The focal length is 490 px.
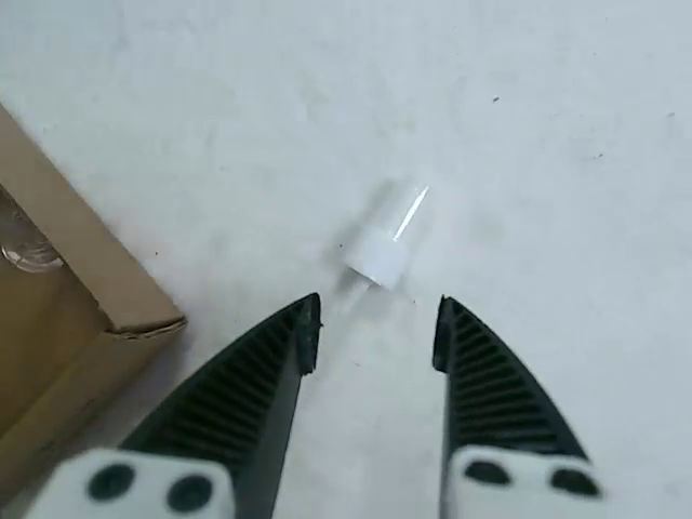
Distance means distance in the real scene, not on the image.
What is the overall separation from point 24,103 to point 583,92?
0.24 metres

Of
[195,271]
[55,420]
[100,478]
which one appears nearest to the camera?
[100,478]

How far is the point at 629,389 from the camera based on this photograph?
0.18 m

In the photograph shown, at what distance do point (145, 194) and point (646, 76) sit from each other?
0.21 m

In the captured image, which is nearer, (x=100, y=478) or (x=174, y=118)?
(x=100, y=478)

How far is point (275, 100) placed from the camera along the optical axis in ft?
0.67

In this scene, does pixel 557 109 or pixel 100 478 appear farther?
pixel 557 109

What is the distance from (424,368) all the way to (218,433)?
0.12 metres

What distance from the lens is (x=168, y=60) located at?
21.1cm

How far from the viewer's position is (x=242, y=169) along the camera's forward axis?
8.02 inches

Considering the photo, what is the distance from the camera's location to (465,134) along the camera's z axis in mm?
196

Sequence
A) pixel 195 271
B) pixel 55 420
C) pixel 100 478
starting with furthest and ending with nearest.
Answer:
pixel 195 271 → pixel 55 420 → pixel 100 478

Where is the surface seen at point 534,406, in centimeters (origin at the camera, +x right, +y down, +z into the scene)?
(3.4, 2.8, 9.3)

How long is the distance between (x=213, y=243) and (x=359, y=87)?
3.48 inches

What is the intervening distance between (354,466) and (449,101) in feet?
0.49

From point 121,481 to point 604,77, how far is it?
0.677 feet

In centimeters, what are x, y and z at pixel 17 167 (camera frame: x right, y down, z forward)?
(-12.6, -3.5, 18.2)

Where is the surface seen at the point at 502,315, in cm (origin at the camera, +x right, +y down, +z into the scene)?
(5.7, 2.2, 19.1)

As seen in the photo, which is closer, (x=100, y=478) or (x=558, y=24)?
(x=100, y=478)

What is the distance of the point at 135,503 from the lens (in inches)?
2.68

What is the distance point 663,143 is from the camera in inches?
7.41

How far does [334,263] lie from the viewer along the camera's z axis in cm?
19.7

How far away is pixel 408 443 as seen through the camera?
0.19 meters
